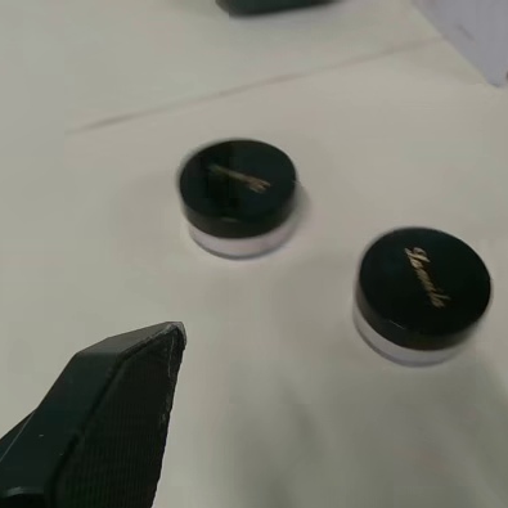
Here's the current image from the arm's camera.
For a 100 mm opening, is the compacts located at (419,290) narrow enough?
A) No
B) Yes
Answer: B
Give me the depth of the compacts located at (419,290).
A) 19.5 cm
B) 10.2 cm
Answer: A
